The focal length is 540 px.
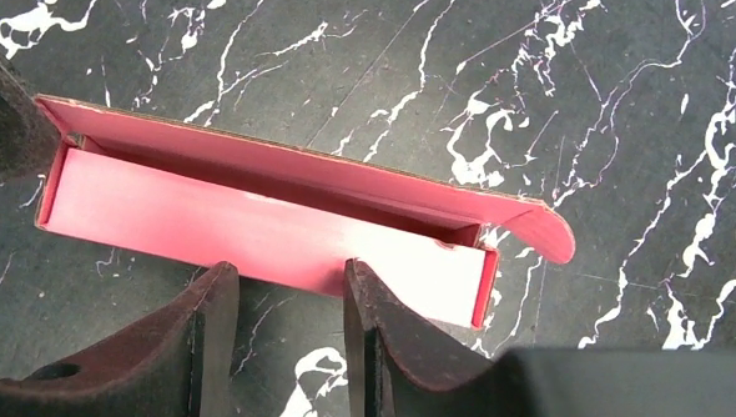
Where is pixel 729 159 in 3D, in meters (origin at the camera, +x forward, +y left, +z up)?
(0.282, -0.177, 0.024)

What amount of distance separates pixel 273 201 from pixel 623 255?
0.618 ft

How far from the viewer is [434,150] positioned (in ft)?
0.809

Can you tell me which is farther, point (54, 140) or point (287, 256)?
point (287, 256)

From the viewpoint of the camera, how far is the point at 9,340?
0.198m

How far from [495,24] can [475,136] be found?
0.179 ft

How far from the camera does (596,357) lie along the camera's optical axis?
0.116 ft

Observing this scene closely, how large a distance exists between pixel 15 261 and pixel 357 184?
151 mm

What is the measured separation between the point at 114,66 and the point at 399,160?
12.8 centimetres

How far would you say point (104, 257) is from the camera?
0.686 feet

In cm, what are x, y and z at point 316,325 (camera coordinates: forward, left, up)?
(22.8, 2.2, -4.9)

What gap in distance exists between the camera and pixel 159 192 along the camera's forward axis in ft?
0.457

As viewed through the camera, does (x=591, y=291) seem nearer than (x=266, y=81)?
No

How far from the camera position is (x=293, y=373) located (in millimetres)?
224

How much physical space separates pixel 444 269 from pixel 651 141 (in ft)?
0.557

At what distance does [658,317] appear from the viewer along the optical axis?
10.48 inches

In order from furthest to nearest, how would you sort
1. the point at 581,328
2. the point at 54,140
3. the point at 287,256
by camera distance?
the point at 581,328 → the point at 287,256 → the point at 54,140

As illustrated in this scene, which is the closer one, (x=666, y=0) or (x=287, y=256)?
(x=287, y=256)

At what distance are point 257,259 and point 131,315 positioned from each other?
3.77 inches

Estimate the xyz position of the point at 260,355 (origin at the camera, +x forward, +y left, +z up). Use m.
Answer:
(0.221, 0.045, -0.061)

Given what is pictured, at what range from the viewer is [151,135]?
129mm

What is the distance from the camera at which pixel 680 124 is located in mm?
277

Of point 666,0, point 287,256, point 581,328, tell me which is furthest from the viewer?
point 666,0
